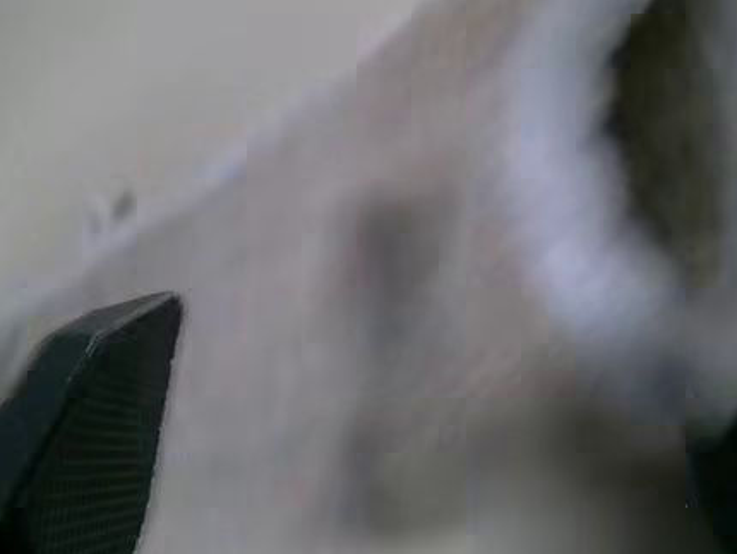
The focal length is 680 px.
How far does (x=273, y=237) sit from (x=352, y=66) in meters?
0.04

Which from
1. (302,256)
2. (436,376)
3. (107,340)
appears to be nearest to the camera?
(107,340)

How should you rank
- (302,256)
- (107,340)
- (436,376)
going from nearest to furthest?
(107,340), (436,376), (302,256)

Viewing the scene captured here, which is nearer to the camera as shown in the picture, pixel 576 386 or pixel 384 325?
pixel 576 386

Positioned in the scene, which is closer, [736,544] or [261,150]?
[736,544]

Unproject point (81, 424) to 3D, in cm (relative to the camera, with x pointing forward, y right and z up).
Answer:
(6.8, -2.9, -1.5)

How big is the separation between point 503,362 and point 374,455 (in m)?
0.03

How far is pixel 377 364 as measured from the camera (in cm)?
11.7

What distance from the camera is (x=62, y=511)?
0.06 m

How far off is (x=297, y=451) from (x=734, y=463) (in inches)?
3.24

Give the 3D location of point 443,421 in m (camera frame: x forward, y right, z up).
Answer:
(0.100, 0.011, -0.021)

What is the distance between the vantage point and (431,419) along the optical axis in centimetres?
10.2

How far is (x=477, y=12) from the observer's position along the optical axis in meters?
0.11

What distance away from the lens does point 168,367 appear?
0.10m

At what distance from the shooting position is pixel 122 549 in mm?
77

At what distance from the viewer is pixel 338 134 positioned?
0.14m

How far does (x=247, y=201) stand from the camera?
0.525 feet

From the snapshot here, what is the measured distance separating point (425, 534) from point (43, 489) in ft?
0.22

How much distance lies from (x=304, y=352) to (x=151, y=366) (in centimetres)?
5.0

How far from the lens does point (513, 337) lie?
0.295 feet

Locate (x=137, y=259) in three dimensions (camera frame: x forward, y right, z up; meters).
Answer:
(0.203, -0.070, 0.005)

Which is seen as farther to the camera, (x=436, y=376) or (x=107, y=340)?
(x=436, y=376)

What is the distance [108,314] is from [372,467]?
0.05 meters
